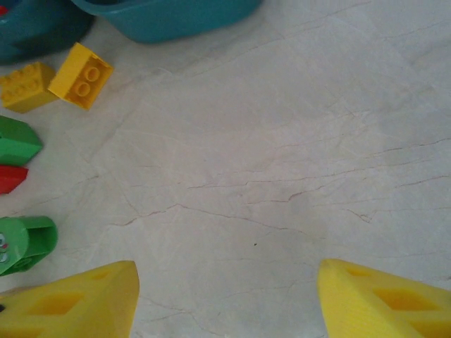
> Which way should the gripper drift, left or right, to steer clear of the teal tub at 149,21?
right
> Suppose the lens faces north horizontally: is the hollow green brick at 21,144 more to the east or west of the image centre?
west
